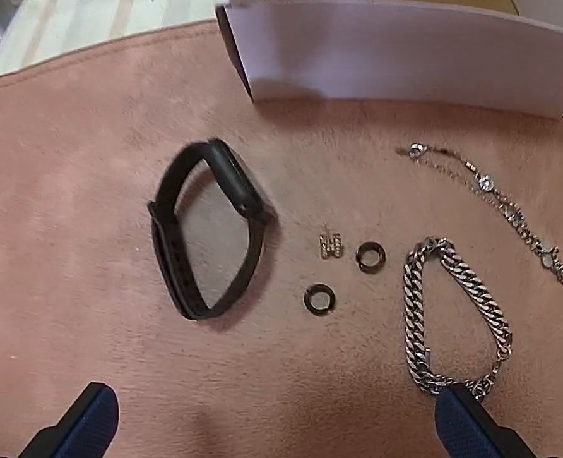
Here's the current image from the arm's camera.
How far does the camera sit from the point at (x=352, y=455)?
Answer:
approximately 14.9 cm
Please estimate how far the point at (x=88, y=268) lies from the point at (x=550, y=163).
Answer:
approximately 25.4 cm
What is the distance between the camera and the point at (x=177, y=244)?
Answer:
approximately 17.1 cm
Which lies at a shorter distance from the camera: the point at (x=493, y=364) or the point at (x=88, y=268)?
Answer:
the point at (x=493, y=364)
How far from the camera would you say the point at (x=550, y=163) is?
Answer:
approximately 17.4 cm
